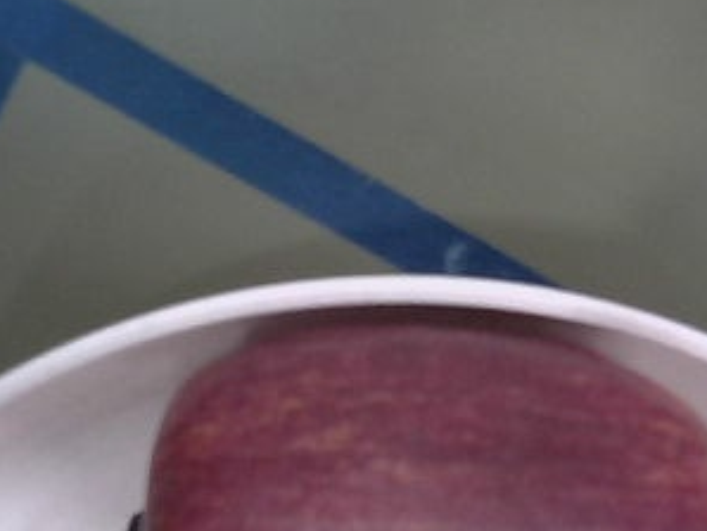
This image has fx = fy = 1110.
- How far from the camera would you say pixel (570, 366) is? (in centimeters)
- 12.7 cm
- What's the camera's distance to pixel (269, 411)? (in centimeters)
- 12.1 cm
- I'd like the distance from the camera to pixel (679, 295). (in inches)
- 6.4 in
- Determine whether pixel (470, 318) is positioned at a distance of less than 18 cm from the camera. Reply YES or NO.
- YES
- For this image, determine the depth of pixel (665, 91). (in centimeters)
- 15.3 cm
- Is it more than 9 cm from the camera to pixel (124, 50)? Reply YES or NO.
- YES
